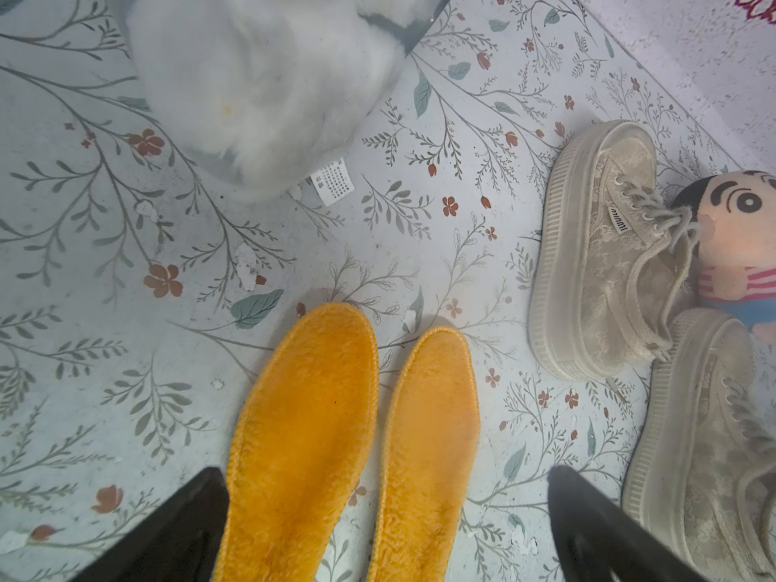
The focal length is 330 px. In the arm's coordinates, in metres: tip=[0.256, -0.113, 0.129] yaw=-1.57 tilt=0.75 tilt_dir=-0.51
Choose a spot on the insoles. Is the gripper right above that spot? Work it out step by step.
Insoles: pixel (303, 438)
Going straight down, the gripper lands at: (317, 418)
Gap right in the picture ~ -0.007 m
Gap up in the picture ~ -0.010 m
Picture right, in the arm's axes = (cos(yaw), sin(yaw)) = (cos(-1.57), sin(-1.57)) = (0.001, -1.000)
Picture up, in the arm's axes = (-sin(yaw), cos(yaw)) = (1.000, 0.001)
Move = gap right * picture right + gap up * picture up = -0.007 * (0.001, -1.000) + (-0.010) * (1.000, 0.001) = (-0.010, 0.007) m
Target = tip + move = (0.256, -0.113) + (-0.010, 0.007) = (0.246, -0.106) m
Length of the move = sqrt((-0.010)**2 + 0.007**2) = 0.012 m
Lined up (within 0.02 m)? 0.012 < 0.02, so yes
